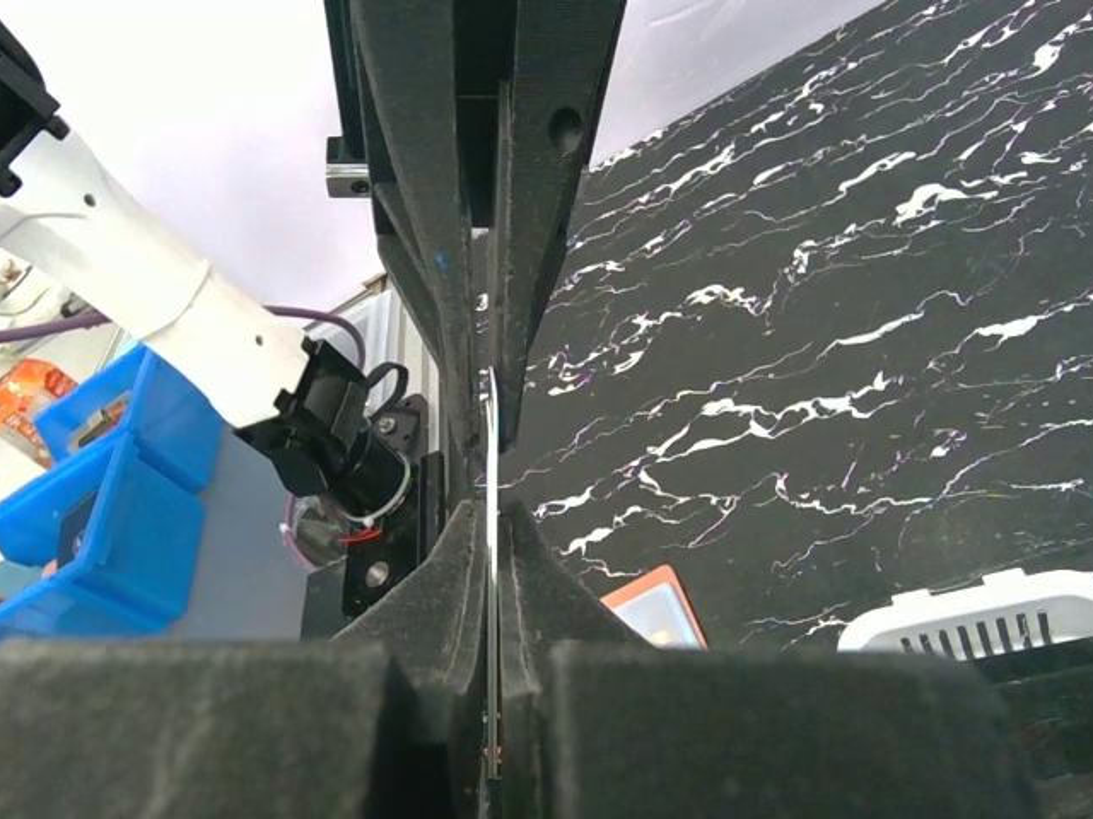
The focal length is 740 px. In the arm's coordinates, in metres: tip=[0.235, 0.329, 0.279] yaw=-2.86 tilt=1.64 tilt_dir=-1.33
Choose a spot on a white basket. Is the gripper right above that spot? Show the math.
White basket: pixel (1017, 613)
Where the gripper would land: below the picture
Offset right in the picture ≈ 0.109 m
Offset up in the picture ≈ 0.057 m
Picture right, in the arm's axes = (cos(yaw), sin(yaw)) = (cos(-2.86), sin(-2.86)) = (-0.961, -0.278)
Picture up, in the arm's axes = (-sin(yaw), cos(yaw)) = (0.278, -0.961)
Move = offset right × picture right + offset up × picture up = 0.109 × (-0.961, -0.278) + 0.057 × (0.278, -0.961) = (-0.089, -0.085) m
New position = tip + move = (0.235, 0.329) + (-0.089, -0.085) = (0.146, 0.244) m
Length of the move = √((-0.089)² + (-0.085)²) = 0.123 m
Lined up (within 0.02 m)? 0.123 ≥ 0.02, so no
